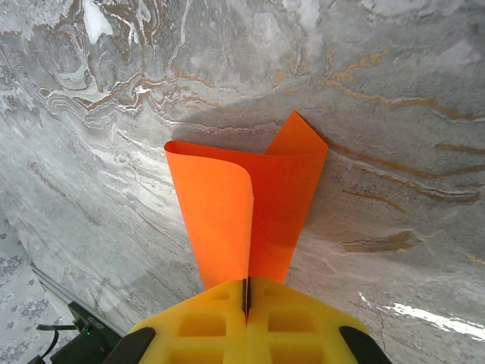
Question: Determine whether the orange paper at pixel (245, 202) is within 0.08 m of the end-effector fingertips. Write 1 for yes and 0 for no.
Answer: 1

